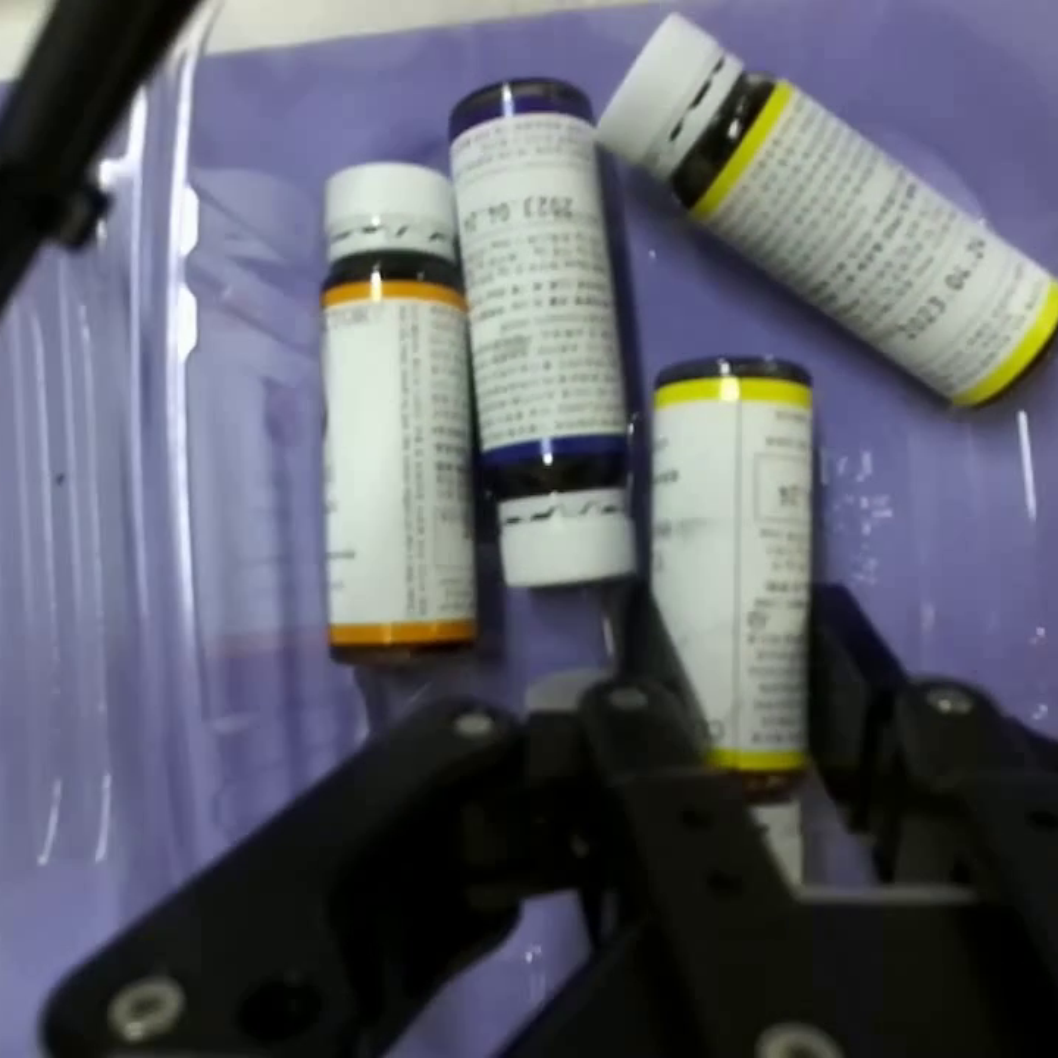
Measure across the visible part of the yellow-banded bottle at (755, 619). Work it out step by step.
Actual size ≈ 2.2 cm
Edge pixels: (662, 618), (808, 620)
Size in the image = √((808 - 662)² + (620 - 618)²) = 146 px
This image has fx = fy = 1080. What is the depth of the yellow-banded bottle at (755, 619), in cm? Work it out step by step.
Depth = focal length × actual size / size in the image = 1080 × 2.2 / 146 = 16.3 cm
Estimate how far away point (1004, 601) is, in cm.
18.9
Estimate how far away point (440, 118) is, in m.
0.20
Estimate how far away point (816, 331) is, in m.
0.19
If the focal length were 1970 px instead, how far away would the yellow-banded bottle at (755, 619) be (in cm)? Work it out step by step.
Depth = focal length × actual size / size in the image = 1970 × 2.2 / 146 = 29.7 cm
